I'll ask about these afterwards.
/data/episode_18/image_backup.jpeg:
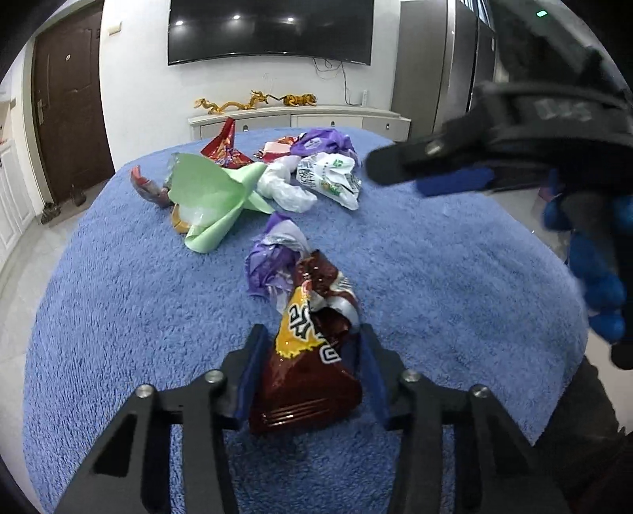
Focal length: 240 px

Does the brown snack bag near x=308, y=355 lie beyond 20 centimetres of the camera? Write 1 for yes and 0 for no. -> 0
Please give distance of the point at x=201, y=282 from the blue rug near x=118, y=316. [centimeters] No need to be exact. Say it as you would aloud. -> seven centimetres
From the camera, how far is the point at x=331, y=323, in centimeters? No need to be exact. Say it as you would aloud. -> eleven centimetres
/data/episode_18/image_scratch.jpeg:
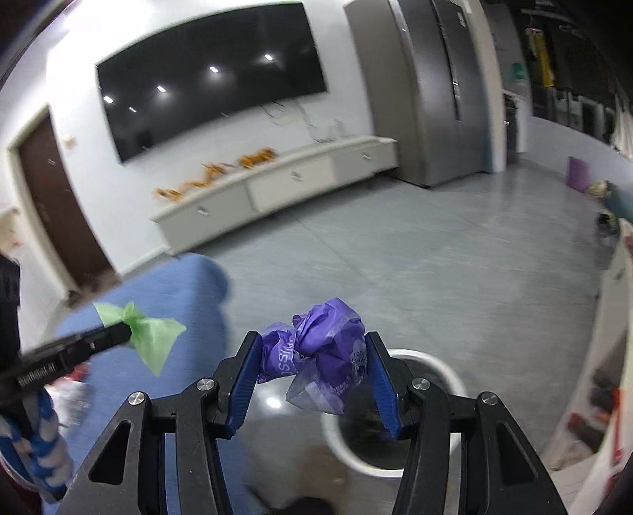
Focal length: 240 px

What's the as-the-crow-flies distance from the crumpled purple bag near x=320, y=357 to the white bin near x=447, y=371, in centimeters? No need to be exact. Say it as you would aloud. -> thirty-nine centimetres
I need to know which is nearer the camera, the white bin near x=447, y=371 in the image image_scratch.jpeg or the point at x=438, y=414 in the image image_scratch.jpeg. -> the point at x=438, y=414 in the image image_scratch.jpeg
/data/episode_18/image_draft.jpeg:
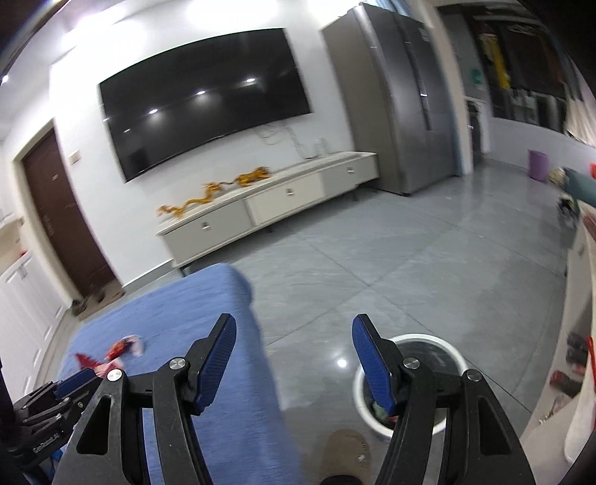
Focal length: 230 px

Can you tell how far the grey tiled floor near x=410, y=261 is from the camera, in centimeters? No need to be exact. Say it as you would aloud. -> one hundred five centimetres
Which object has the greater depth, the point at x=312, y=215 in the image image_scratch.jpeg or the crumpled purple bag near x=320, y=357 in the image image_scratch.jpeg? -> the point at x=312, y=215 in the image image_scratch.jpeg
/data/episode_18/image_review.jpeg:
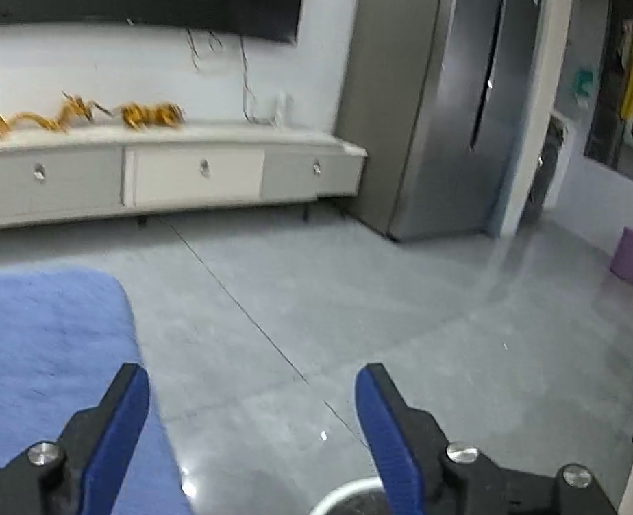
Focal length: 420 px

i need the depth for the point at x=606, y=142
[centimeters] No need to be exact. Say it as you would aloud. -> two hundred ninety-four centimetres
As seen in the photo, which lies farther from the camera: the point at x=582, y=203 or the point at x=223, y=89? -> the point at x=582, y=203
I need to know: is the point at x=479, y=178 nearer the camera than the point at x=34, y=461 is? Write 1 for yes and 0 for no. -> 0
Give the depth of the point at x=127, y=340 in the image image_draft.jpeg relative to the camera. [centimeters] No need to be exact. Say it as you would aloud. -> thirty-four centimetres
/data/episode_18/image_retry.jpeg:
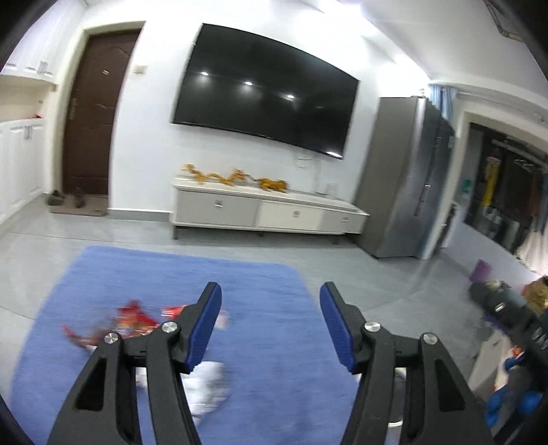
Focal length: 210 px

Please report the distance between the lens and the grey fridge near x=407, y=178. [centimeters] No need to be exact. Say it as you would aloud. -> one hundred fifty-eight centimetres
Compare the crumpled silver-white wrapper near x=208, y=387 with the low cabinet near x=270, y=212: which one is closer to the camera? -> the crumpled silver-white wrapper
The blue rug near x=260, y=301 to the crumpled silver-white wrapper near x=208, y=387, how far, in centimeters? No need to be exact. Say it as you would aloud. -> twenty-three centimetres
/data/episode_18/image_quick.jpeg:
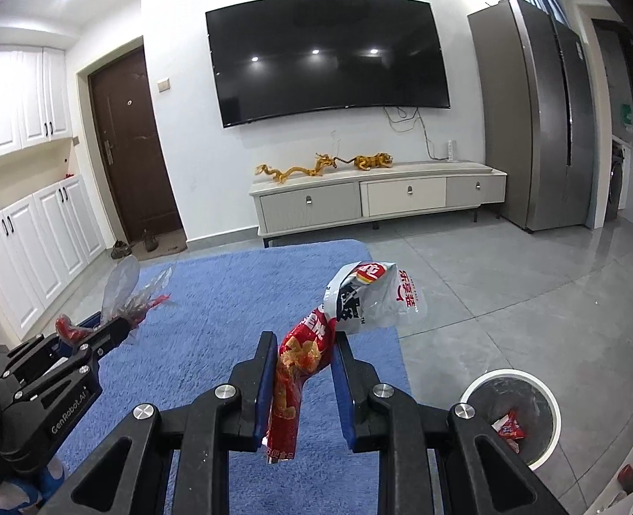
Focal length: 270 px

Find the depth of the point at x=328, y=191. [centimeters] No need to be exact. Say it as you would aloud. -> one hundred fifty-two centimetres
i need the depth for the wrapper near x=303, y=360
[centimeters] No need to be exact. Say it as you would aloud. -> eleven centimetres
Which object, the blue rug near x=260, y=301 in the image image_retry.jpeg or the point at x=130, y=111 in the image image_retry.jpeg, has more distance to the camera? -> the point at x=130, y=111 in the image image_retry.jpeg
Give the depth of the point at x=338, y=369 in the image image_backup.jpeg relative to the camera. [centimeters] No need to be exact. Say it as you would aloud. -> nine centimetres
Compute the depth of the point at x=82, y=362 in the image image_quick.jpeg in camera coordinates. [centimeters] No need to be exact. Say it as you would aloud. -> ten centimetres
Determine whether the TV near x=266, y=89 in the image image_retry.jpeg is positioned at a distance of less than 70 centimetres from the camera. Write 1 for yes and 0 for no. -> 0
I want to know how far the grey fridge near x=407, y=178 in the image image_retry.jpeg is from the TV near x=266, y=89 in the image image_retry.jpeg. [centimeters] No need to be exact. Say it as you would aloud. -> one hundred forty-three centimetres
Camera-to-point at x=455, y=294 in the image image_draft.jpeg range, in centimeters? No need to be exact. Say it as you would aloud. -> seventy-nine centimetres
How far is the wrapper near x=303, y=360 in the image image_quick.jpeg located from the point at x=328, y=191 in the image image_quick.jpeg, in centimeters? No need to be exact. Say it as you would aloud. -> one hundred forty-eight centimetres
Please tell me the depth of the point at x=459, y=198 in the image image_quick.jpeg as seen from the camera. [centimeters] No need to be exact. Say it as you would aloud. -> one hundred sixty-three centimetres
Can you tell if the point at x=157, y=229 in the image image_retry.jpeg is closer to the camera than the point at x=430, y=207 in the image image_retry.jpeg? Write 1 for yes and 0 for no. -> 1
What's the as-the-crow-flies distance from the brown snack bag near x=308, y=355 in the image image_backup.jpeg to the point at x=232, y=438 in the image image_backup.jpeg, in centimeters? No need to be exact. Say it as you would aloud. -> six centimetres
